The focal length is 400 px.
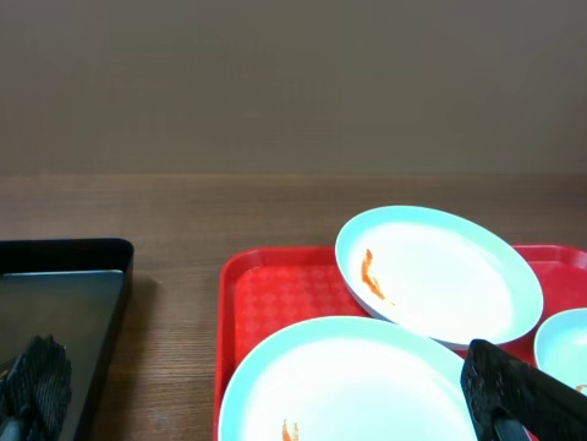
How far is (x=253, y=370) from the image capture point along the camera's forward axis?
0.273 m

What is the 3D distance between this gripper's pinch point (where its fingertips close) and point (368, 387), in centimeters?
21.6

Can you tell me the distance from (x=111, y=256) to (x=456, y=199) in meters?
0.467

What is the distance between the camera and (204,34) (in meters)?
0.513

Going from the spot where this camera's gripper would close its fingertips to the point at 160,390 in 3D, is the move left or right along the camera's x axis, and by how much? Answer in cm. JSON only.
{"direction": "left", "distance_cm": 8.6}

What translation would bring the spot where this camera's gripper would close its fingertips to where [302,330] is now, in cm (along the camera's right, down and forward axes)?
(1.4, 5.0, 21.0)

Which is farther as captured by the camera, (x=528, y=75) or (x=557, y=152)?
(x=557, y=152)

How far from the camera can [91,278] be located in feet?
1.186

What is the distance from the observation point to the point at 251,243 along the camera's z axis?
1.471ft

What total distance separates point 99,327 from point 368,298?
0.230 meters

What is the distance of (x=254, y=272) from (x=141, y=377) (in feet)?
0.490

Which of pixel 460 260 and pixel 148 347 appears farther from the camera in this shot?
pixel 460 260

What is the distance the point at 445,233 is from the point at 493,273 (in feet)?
0.205

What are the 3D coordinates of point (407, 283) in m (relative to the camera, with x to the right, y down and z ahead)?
(0.109, 0.060, 0.388)

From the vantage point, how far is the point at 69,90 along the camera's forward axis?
1.716 feet

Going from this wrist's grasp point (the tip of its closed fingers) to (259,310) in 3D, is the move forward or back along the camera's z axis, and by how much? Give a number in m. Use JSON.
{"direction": "forward", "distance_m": 0.254}

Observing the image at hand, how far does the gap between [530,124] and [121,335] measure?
0.651 meters

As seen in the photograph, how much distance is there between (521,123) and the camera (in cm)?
63.8

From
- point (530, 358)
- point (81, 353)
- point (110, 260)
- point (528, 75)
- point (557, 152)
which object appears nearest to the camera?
point (81, 353)

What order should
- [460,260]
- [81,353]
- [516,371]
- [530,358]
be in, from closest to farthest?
[516,371], [81,353], [530,358], [460,260]

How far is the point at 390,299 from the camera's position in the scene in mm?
365

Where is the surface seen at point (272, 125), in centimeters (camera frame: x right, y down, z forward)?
(-3.2, -14.0, 58.8)

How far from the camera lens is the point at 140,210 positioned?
0.497 m

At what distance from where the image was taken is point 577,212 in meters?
0.573

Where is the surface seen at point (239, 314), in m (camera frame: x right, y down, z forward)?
(-0.048, 0.082, 0.343)

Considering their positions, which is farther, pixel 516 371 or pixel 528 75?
pixel 528 75

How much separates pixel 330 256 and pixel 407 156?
0.302 meters
